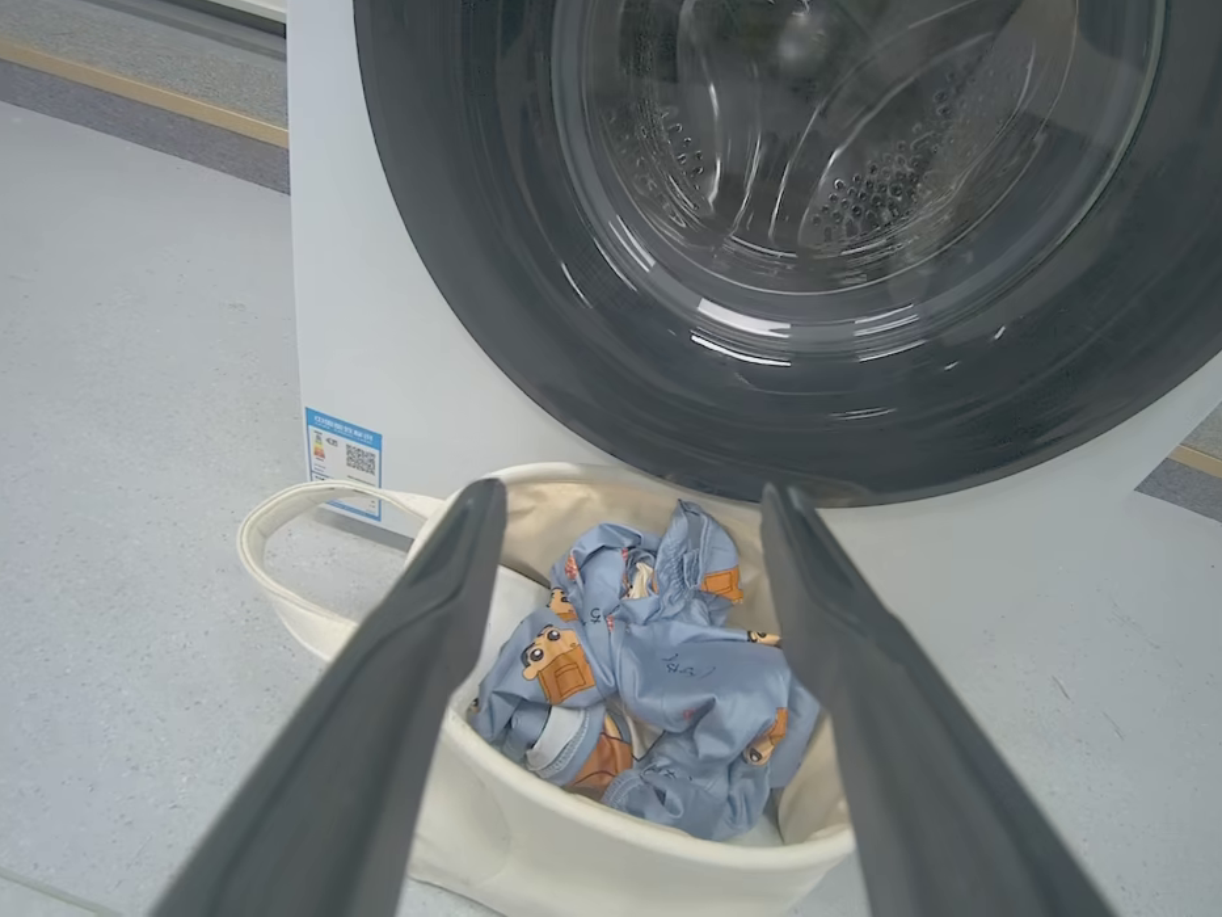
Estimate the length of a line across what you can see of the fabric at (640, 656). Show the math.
True size: about 18.9 cm
Opposite edges: (550, 598), (801, 760)
Size in pixels = sqrt((801 - 550)^2 + (760 - 598)^2) = 299 px
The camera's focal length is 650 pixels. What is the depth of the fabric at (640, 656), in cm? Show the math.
Depth = focal length * true size / size in pixels = 650 * 18.9 / 299 = 41.1 cm
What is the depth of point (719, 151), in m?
0.380
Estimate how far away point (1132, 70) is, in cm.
28.8
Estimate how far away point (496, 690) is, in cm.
38.3
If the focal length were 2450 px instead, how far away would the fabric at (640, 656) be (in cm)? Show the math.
Depth = focal length * true size / size in pixels = 2450 * 18.9 / 299 = 154.9 cm
